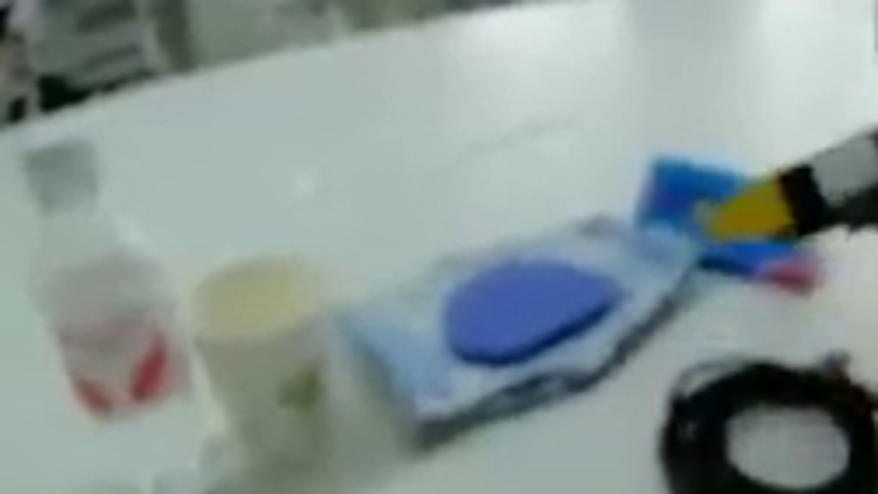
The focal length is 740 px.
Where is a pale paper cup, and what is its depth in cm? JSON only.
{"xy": [260, 310], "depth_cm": 31.5}
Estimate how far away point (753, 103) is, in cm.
78.1
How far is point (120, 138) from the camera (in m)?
0.811
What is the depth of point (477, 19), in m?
1.221
